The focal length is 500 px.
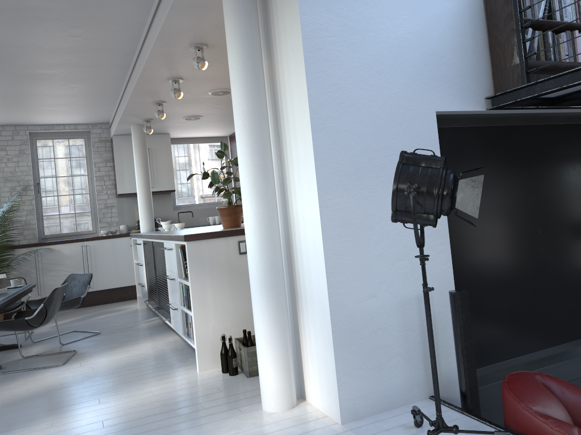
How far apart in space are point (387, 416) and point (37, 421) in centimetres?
247

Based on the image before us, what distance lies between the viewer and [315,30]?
3.13 meters

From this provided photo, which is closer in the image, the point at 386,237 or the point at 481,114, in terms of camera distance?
the point at 386,237

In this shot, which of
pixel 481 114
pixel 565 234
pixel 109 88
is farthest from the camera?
pixel 109 88

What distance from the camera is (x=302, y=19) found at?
3.10 meters

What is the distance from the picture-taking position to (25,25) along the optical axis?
187 inches

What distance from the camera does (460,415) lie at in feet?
9.84

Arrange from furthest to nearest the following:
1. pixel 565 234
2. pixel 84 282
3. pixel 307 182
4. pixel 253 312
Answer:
pixel 84 282 → pixel 565 234 → pixel 253 312 → pixel 307 182

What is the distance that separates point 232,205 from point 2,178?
18.9 feet

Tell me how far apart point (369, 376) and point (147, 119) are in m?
6.08

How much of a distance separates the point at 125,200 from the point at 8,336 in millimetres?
3366

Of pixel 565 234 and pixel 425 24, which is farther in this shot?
pixel 565 234

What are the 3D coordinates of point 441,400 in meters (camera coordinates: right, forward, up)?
(0.96, 3.20, -1.30)

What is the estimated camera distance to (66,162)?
931cm

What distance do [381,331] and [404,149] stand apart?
119cm

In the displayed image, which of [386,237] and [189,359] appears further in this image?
[189,359]

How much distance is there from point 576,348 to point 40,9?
537cm

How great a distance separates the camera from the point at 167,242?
5283mm

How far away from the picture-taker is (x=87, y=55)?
5734 mm

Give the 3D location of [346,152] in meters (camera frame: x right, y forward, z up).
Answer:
(0.36, 3.16, 0.29)

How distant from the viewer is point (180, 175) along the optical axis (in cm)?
1014

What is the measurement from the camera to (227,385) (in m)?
3.94

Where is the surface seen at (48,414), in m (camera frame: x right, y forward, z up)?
(-1.78, 3.69, -1.60)
